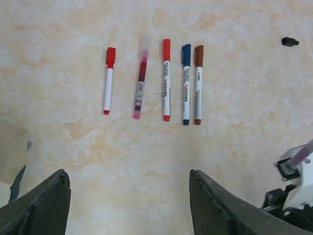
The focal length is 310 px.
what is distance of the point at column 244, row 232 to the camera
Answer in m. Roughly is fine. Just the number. 0.08
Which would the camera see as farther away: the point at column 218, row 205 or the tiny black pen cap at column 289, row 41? tiny black pen cap at column 289, row 41
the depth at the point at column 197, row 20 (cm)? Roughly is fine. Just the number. 57
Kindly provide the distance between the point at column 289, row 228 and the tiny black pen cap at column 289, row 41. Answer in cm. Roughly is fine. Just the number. 62
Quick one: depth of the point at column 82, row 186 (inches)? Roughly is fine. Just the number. 16
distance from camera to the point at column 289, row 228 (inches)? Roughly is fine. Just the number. 3
